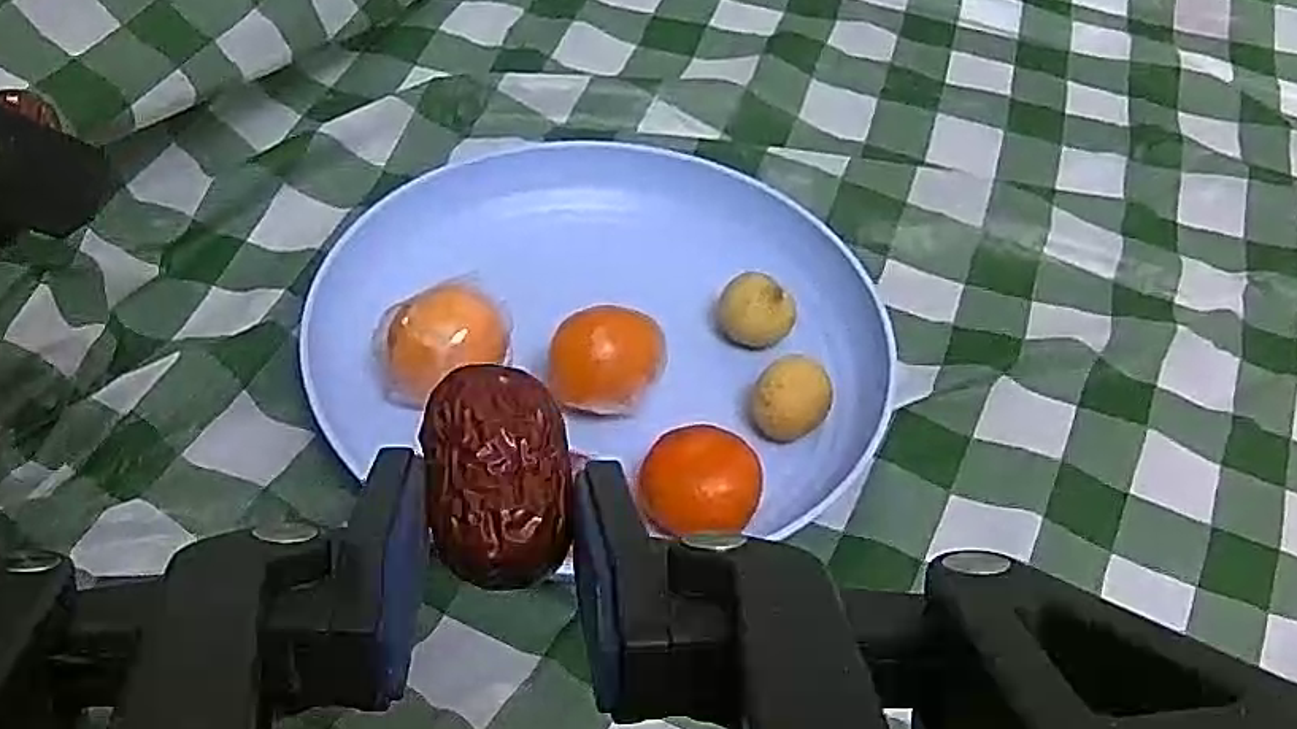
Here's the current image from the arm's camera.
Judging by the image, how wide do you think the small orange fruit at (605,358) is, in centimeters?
3.8 cm

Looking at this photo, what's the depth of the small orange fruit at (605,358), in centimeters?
38.1 cm

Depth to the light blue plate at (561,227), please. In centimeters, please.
45.7 cm

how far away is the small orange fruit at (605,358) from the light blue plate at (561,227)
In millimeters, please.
87 mm

